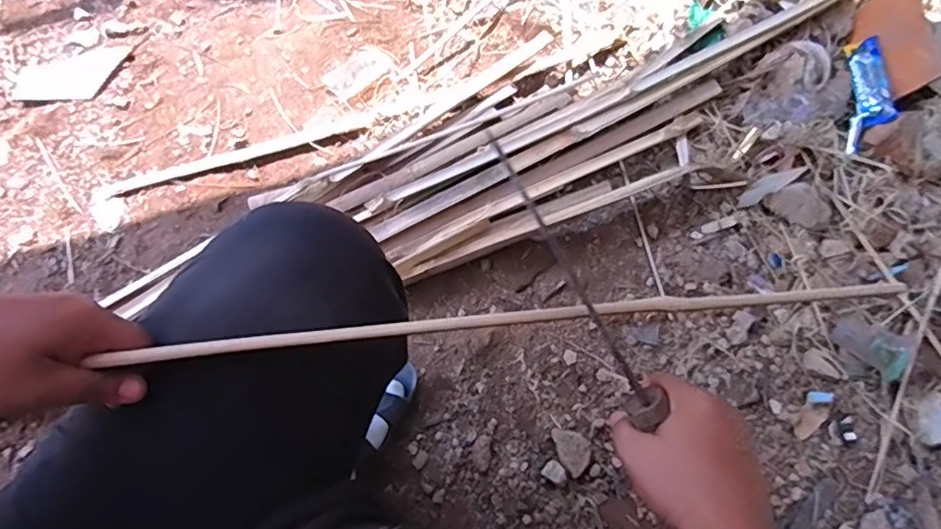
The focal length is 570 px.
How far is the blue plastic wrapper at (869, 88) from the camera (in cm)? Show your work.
Edges: (861, 41), (858, 150)
Real size: about 17.0 cm
Apparent size = sqrt((861 - 858)^2 + (150 - 41)^2) = 109 px
Depth = focal length * real size / apparent size = 570 * 17.0 / 109 = 88.9 cm
